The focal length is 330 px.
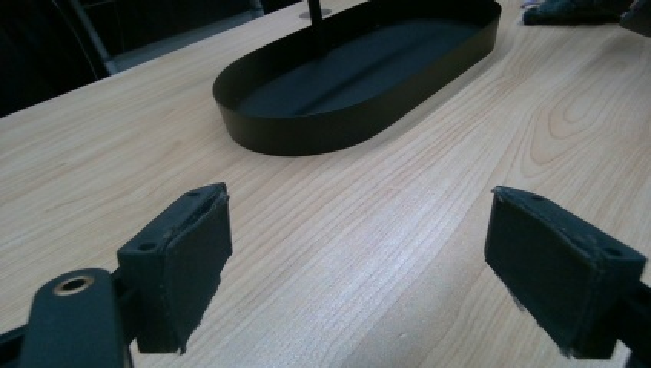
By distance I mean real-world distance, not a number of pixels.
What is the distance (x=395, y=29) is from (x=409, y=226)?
29.6 centimetres

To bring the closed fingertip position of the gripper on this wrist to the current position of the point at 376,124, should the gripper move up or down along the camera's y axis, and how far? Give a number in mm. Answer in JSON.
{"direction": "up", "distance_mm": 48}

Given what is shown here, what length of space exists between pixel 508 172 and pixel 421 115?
0.079 meters

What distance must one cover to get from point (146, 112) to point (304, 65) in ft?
0.526

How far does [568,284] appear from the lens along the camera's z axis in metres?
0.066

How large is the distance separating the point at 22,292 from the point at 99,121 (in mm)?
191

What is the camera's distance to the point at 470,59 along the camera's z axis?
0.927ft

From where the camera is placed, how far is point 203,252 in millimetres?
80

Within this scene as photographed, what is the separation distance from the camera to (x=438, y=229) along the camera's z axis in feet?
0.541

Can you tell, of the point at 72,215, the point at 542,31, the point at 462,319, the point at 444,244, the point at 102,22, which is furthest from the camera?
the point at 102,22

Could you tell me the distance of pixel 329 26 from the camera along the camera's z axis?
35.9 cm

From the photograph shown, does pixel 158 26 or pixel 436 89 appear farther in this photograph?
pixel 158 26

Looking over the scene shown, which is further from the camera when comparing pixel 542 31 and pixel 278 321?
pixel 542 31

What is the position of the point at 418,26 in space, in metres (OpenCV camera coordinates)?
(0.107, -0.182, 0.382)

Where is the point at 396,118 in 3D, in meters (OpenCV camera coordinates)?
(0.051, -0.047, 0.241)

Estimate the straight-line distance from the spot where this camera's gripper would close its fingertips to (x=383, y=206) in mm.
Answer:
72

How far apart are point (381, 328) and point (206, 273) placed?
8.0 centimetres

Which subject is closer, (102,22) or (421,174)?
(421,174)

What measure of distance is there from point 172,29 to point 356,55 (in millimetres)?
1065

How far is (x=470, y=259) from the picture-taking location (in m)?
0.149

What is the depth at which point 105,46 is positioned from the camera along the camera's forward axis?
3.577 ft

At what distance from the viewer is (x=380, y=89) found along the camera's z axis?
280 millimetres

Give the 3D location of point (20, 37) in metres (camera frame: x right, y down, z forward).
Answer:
(-0.963, -0.464, 1.048)

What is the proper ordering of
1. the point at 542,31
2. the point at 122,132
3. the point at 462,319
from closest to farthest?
the point at 462,319
the point at 122,132
the point at 542,31

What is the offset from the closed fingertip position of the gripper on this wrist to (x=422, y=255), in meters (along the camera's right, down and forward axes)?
(0.036, 0.026, 0.041)

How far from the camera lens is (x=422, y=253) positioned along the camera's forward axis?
15.5 centimetres

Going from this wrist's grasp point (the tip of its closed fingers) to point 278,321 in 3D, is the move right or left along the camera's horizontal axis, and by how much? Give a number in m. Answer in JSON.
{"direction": "left", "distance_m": 0.029}
